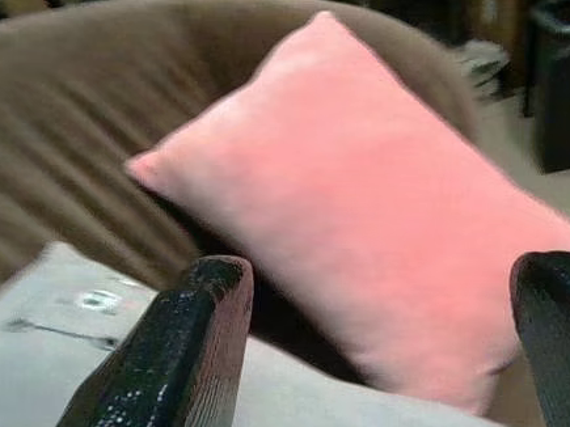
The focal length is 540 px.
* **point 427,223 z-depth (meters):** 0.474
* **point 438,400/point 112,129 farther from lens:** point 112,129
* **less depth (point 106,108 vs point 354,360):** point 354,360
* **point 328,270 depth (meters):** 0.474
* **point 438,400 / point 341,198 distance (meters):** 0.193
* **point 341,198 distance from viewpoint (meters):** 0.486
